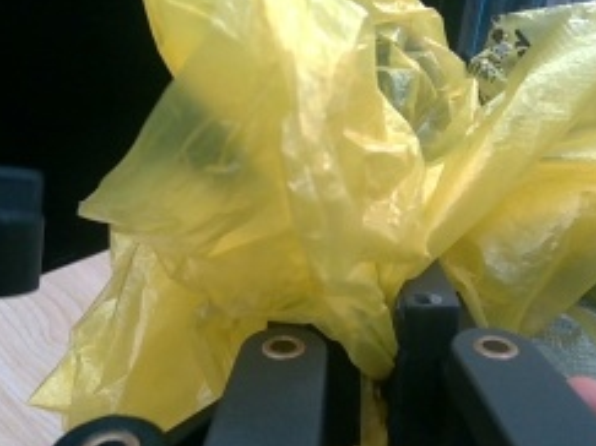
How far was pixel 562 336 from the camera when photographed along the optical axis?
3.73 inches

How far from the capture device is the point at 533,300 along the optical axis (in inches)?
3.64

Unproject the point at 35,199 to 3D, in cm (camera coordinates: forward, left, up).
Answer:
(22.5, 10.9, 1.0)

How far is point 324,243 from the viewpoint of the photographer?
75 millimetres

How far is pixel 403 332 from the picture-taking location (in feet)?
0.25

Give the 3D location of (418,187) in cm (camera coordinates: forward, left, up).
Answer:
(8.2, -1.9, 0.5)

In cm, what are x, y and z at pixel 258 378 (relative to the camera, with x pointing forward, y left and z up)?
(6.8, 0.5, -2.0)

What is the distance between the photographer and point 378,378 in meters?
0.08

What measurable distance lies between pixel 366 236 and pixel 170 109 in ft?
0.12

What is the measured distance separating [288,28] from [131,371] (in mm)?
67

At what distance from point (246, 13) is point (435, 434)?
0.07 metres

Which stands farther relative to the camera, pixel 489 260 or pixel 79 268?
pixel 79 268

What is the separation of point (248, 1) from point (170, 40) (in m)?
0.02

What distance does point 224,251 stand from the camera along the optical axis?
0.08m

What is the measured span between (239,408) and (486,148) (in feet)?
0.19

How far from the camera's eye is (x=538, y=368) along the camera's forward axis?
0.215 ft

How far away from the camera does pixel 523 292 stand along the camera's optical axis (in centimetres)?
9.0

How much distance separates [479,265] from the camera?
91 mm

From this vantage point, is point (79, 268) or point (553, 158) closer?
point (553, 158)
